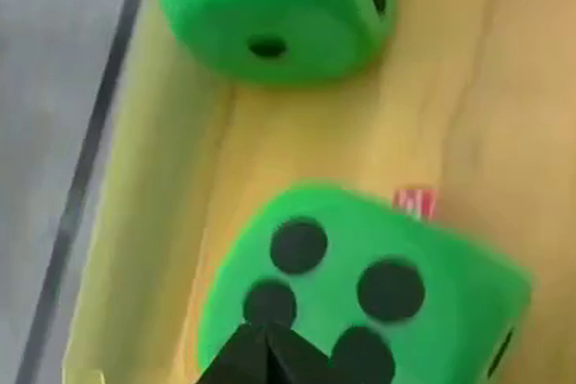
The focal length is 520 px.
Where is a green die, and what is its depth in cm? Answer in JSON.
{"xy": [282, 21], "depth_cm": 19.6}
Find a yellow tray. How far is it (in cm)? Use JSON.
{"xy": [516, 109], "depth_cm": 19.9}
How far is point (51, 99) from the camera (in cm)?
181.0
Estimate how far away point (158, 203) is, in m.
0.253
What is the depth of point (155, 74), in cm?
24.5
